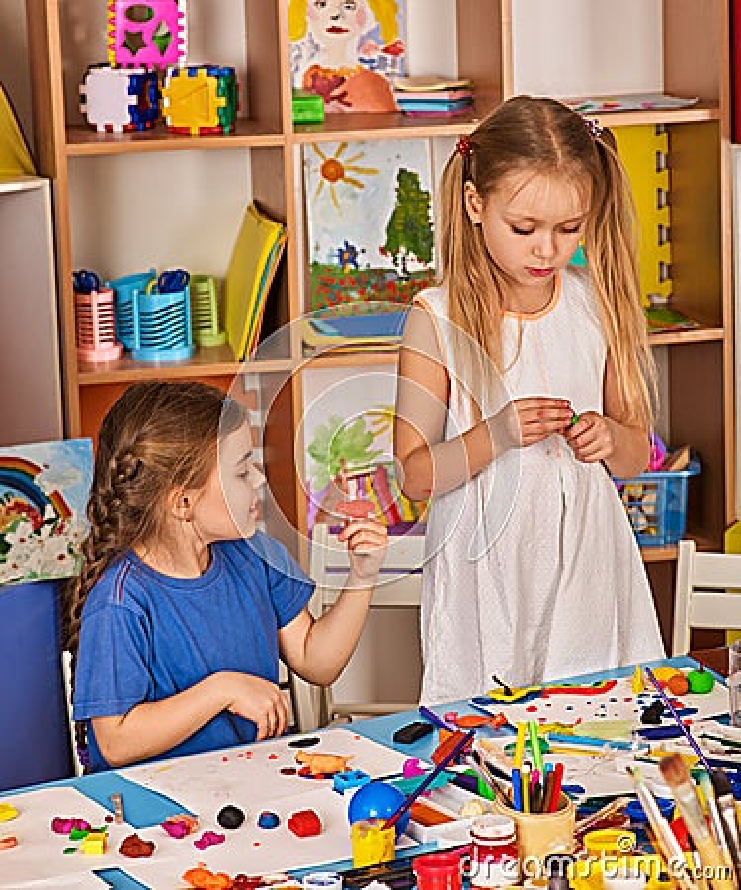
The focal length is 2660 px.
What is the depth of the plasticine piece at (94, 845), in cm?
244.4
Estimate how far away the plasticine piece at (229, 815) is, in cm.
248.9
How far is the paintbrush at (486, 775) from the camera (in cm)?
240.7
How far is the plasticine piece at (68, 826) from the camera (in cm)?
250.0
